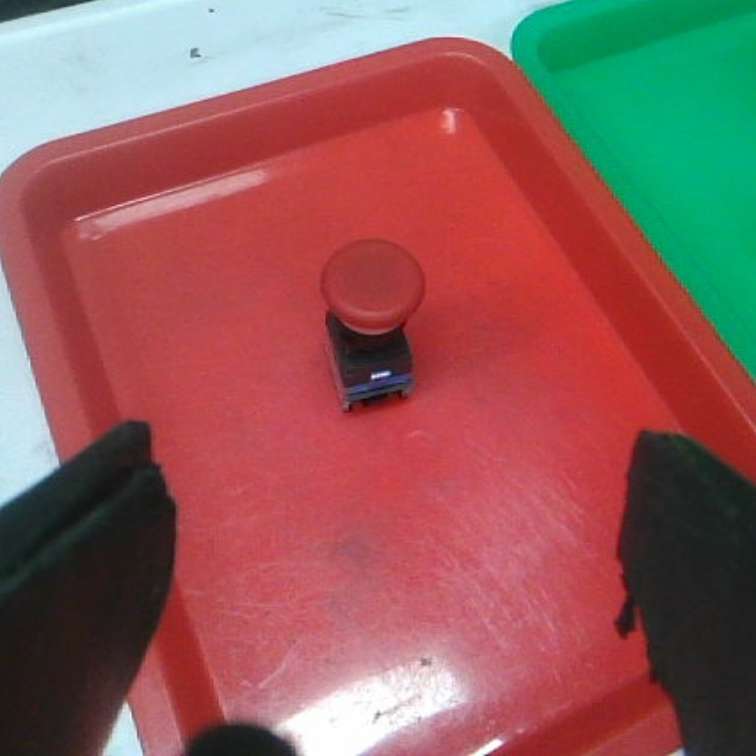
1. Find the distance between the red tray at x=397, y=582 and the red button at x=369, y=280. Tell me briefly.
~11.6 centimetres
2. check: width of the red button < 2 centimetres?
no
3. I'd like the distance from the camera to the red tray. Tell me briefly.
I'd say 33.1 centimetres.
